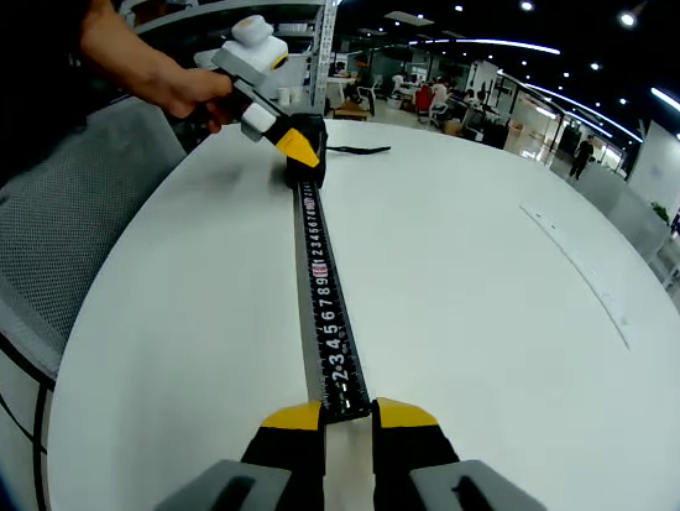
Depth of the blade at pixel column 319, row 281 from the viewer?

About 0.186 m.

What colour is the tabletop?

The tabletop is white.

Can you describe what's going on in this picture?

A gripper with yellow-tipped fingers is at the end of an extended tape measure, while a person's hand holds another yellow-tipped device at the far end. A thin white strip lies off to the right. In the background, people can be seen in a large room with a dark ceiling and bright lights.

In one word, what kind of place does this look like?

Office

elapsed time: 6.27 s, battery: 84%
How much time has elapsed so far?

6.27 s

